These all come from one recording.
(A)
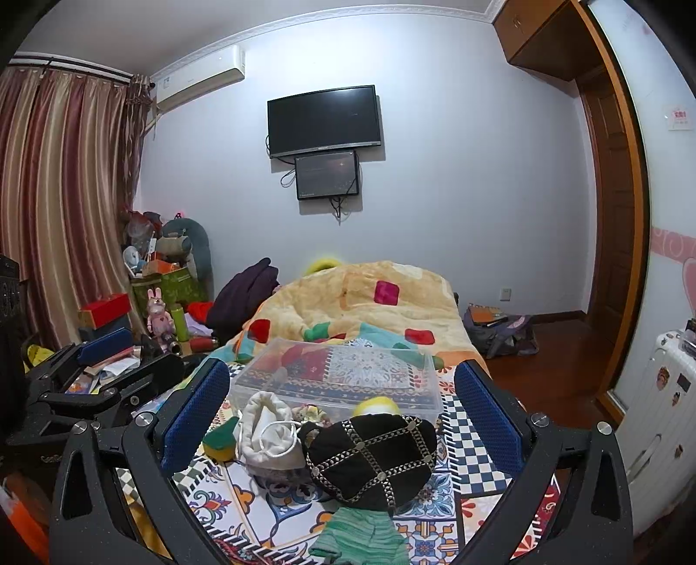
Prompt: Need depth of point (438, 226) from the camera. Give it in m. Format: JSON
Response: {"answer_m": 1.61}

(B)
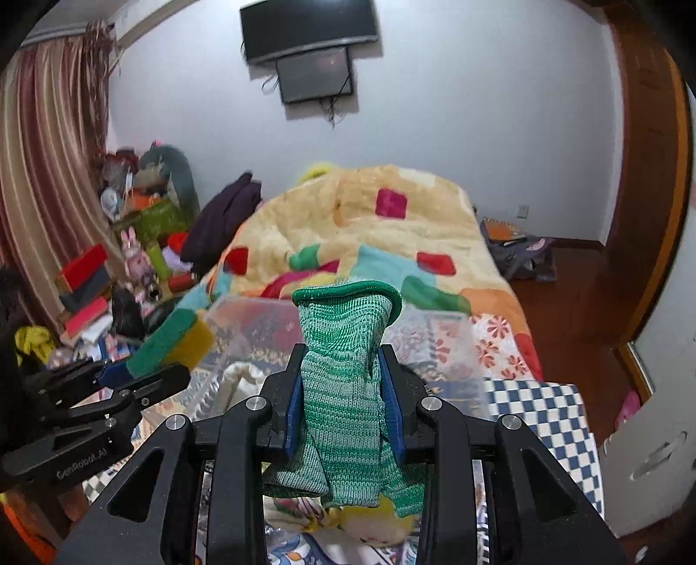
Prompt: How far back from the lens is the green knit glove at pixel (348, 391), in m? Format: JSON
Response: {"answer_m": 0.09}

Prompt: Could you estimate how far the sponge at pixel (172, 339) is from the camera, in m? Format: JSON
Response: {"answer_m": 0.14}

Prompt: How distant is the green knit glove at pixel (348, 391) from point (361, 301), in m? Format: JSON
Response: {"answer_m": 0.05}

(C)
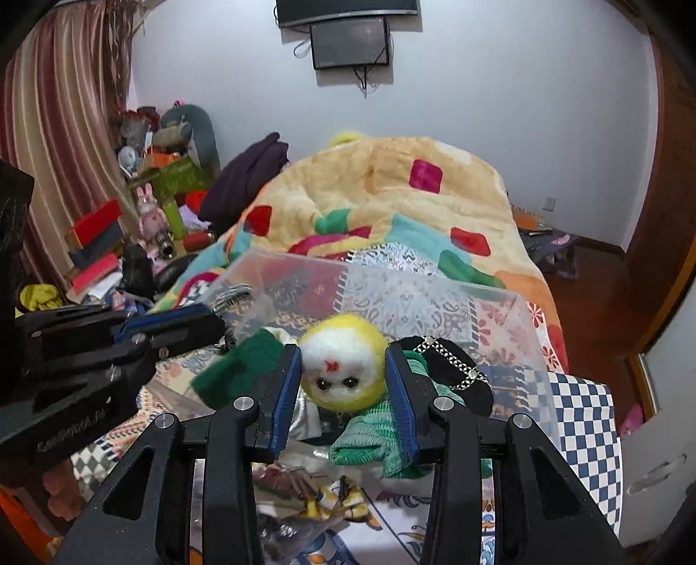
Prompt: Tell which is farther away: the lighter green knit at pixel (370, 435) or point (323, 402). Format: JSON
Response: {"answer": "point (323, 402)"}

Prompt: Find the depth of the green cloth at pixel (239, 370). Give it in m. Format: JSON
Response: {"answer_m": 0.14}

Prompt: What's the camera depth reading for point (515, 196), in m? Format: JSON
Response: {"answer_m": 1.30}

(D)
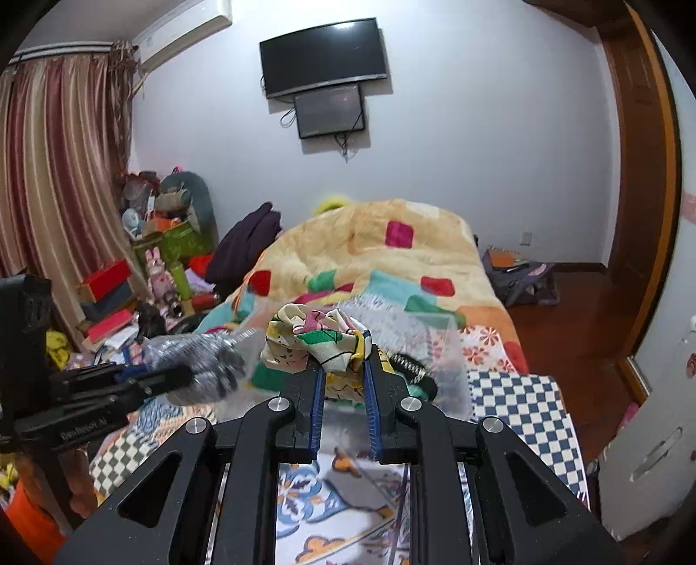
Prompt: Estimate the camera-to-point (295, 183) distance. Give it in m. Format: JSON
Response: {"answer_m": 1.58}

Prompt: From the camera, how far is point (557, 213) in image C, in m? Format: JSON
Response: {"answer_m": 1.26}

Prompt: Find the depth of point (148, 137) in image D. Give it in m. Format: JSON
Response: {"answer_m": 1.51}

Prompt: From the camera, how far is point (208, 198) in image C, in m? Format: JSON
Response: {"answer_m": 0.79}

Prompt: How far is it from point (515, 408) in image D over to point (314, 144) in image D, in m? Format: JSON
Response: {"answer_m": 1.61}

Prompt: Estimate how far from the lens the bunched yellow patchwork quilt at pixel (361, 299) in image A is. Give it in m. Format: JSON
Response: {"answer_m": 0.91}

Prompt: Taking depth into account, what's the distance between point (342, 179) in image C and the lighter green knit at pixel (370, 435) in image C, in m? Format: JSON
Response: {"answer_m": 0.67}

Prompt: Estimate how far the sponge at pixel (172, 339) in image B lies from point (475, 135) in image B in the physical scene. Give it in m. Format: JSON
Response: {"answer_m": 1.62}

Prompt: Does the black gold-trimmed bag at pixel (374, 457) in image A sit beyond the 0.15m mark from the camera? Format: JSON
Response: {"answer": true}

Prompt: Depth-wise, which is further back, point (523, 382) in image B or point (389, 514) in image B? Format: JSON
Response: {"answer": "point (523, 382) in image B"}

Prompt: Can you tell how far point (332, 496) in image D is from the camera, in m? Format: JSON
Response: {"answer_m": 0.18}

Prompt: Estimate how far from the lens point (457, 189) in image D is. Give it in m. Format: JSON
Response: {"answer_m": 1.43}

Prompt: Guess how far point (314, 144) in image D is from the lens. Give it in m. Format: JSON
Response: {"answer_m": 1.44}

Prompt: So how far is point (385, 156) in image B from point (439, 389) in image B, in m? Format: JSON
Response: {"answer_m": 1.41}

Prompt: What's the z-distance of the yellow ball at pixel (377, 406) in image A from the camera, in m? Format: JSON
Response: {"answer_m": 0.23}

